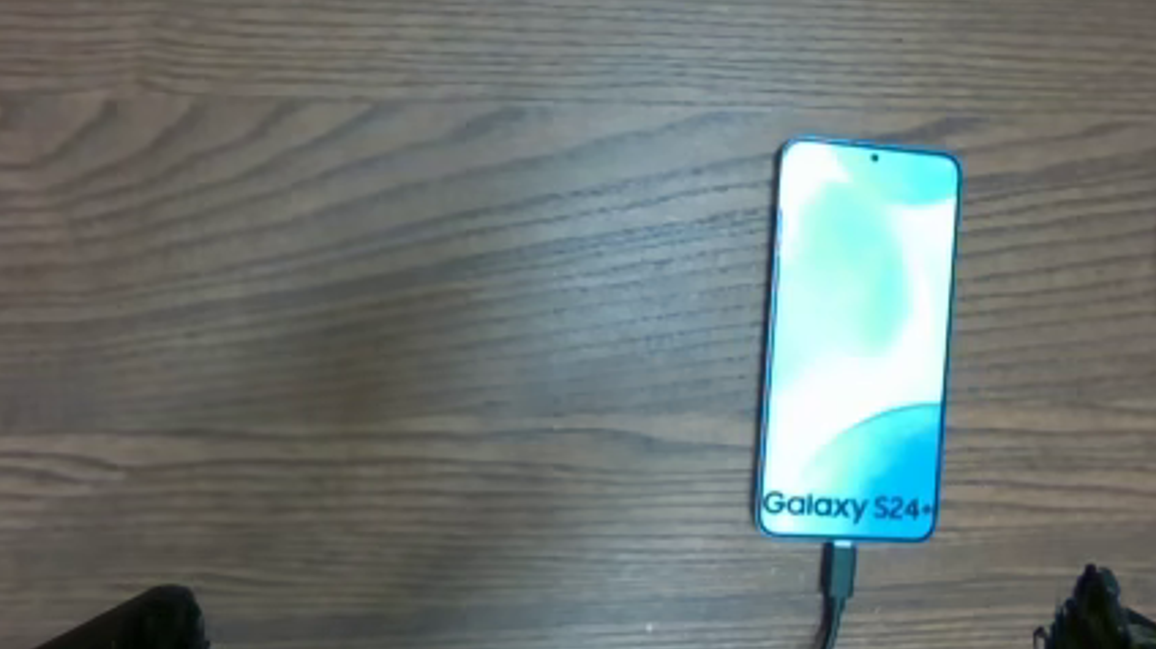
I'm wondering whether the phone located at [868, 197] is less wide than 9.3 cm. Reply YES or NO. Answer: YES
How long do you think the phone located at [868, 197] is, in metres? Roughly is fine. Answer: around 0.16 m
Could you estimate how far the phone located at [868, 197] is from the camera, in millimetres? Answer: around 352 mm
